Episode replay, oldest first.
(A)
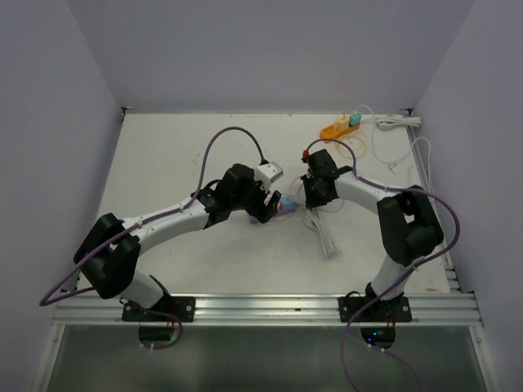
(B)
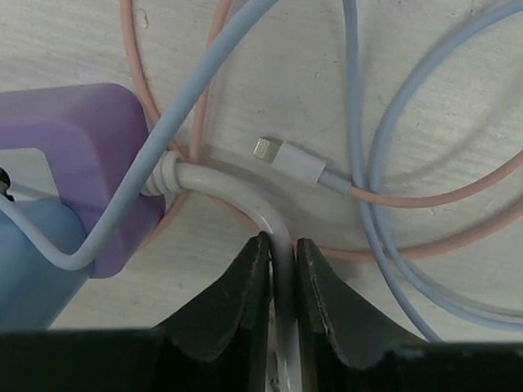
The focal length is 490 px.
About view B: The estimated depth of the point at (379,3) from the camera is 4.9 inches.
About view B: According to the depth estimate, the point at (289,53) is 5.3 inches from the camera.
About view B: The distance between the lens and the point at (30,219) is 5.0 inches.
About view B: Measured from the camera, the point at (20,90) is 6.1 inches away.
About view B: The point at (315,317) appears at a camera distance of 3.5 inches.
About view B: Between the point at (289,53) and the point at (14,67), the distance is 3.3 inches.
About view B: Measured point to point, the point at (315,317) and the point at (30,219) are 3.2 inches apart.
